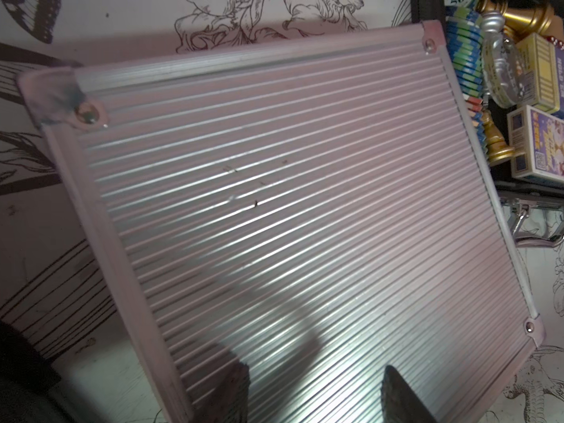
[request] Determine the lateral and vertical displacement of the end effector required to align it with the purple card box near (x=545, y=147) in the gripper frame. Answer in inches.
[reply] The sideways and vertical offset from the gripper's axis to the purple card box near (x=545, y=147) is 8.4 inches to the right and 1.6 inches up.
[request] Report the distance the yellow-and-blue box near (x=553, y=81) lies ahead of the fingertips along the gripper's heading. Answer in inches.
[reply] 9.1 inches in the pointing direction.
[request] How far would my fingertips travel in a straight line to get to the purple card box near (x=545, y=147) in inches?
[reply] Close to 11.3 inches.
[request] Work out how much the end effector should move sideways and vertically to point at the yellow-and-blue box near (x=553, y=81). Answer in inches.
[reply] Go 9.2 inches to the right and 3.7 inches up.
